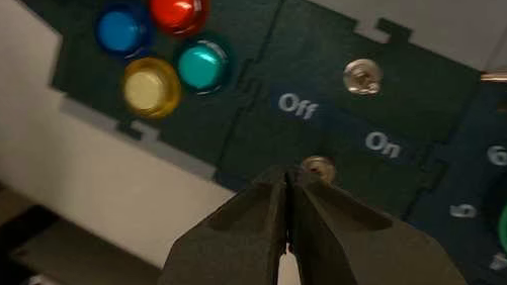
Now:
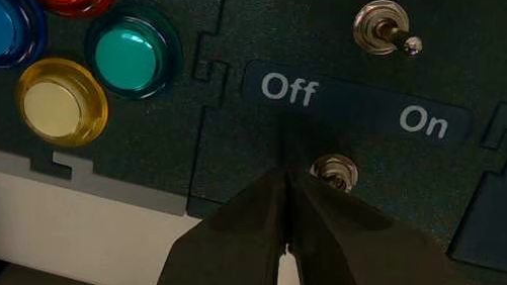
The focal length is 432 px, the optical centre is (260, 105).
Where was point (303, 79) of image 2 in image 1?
[308, 101]
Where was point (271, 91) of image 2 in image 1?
[285, 105]
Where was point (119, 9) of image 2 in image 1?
[200, 36]
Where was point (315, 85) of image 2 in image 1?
[315, 106]
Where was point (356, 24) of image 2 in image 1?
[346, 72]
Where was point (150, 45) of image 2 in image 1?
[214, 62]
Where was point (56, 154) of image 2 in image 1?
[135, 122]
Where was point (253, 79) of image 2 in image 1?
[275, 95]
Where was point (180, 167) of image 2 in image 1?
[215, 146]
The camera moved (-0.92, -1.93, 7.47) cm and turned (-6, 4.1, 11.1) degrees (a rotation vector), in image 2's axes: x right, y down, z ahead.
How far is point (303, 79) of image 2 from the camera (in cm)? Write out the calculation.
Same point in image 1: (308, 101)
Lens distortion: small
Without the rotation = (308, 101) rotated by (6, -4.1, -11.1) degrees = (271, 50)
Parallax in x = 271 − 303 = -32 px
Pixels from centre = 271 − 260 = 11 px
Depth = (focal length × move right − pixels from centre × move ahead) ÷ parallax = (432 × (-0.92) − 11 × 7.47) ÷ (-32) = (-397.44 − 82.17) ÷ (-32) = -479.61 ÷ (-32) = 15.0 cm
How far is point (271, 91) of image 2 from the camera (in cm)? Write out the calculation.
Same point in image 1: (285, 105)
Lens distortion: small
Without the rotation = (285, 105) rotated by (6, -4.1, -11.1) degrees = (249, 58)
Parallax in y = 58 − 91 = -33 px
Pixels from centre = 58 − 105 = -47 px
Depth = (focal length × move down − pixels from centre × move ahead) ÷ parallax = (432 × (-1.93) − (-47) × 7.47) ÷ (-33) = (-833.76 − (-351.09)) ÷ (-33) = -482.67 ÷ (-33) = 14.6 cm
